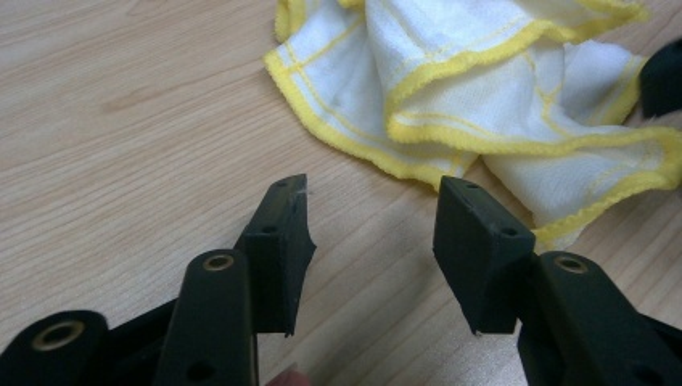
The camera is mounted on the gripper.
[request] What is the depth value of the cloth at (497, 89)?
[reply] Around 0.116 m.
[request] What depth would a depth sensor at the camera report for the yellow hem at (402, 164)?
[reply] The depth is 0.125 m.
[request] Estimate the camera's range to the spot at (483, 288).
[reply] It's about 0.071 m away.
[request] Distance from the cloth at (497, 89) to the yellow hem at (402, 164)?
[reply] It comes to 0.040 m.
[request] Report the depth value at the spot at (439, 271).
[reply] About 0.112 m.
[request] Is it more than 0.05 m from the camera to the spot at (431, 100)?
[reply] Yes.
